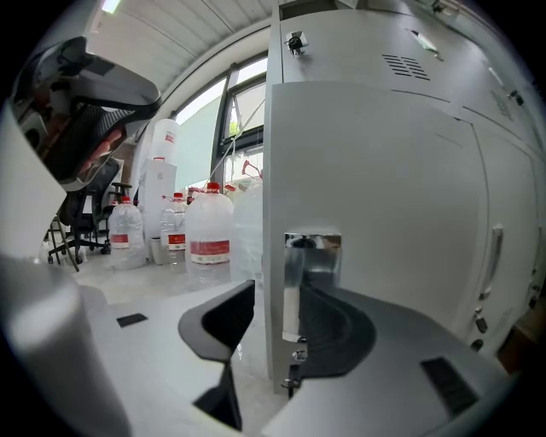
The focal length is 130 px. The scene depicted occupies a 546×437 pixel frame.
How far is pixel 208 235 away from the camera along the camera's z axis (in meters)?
0.489

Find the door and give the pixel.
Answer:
(375,213)

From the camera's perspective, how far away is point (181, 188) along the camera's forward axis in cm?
158.5

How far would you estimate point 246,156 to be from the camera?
1104 mm

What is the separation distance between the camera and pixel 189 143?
150.3cm

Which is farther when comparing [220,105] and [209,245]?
[220,105]

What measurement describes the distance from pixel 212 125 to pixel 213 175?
0.775m

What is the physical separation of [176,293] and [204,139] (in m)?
1.682

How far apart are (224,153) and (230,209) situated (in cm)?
92.9

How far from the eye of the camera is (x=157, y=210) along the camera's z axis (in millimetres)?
849

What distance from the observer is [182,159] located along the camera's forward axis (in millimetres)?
1570

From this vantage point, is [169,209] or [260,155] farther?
[260,155]

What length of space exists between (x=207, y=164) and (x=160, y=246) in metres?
1.013

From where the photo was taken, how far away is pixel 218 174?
1173 millimetres

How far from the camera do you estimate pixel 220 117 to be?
110.4cm

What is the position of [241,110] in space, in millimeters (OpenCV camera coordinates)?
(-395, -1216, 1163)

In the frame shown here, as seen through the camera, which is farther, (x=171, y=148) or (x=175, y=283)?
(x=171, y=148)

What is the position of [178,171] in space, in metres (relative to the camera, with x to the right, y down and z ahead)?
(-1.484, -0.735, 1.621)

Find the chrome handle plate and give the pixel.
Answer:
[312, 255]
